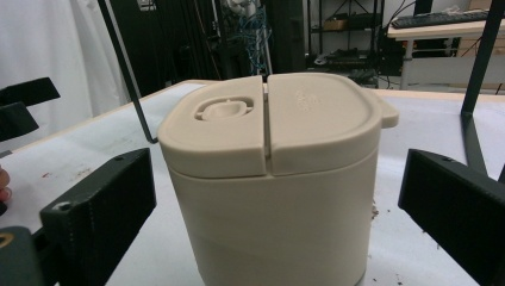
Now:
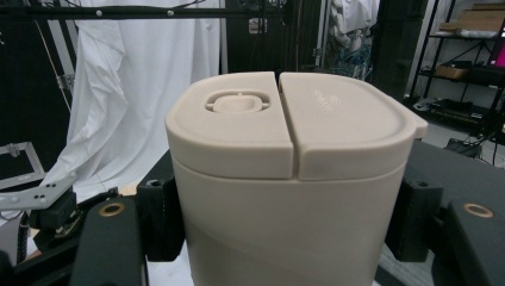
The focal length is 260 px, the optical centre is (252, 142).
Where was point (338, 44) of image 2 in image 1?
[235, 15]
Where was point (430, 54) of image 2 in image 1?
[315, 14]
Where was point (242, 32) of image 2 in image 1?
[132, 10]
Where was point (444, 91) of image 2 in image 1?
[334, 42]
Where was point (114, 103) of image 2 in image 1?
out of view
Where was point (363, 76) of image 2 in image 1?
[266, 38]
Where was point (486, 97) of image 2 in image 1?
[365, 39]
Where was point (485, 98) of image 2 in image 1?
[364, 40]
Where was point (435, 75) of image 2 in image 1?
[323, 30]
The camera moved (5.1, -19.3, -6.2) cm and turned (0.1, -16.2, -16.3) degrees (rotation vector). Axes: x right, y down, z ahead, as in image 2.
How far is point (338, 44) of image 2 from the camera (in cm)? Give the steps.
Match in image 1: (235, 15)
Lens distortion: small
With the camera's turn undone = (235, 15) rotated by (-0.1, 16.2, 16.3) degrees = (347, 21)
Shift in y = 21 - 44 = -23 px
Pixels from centre = 21 - 142 = -121 px
Depth = (focal length · move down - pixels from centre · move ahead) / shift = (260 · (-19.3) - (-121) · (-6.2)) / (-23) = (-5018 - 750.2) / (-23) = -5768.2 / (-23) = 250.8 cm
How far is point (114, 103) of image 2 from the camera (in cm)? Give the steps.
Match in image 1: out of view, so can't triangulate
Depth ≈ 154.7 cm
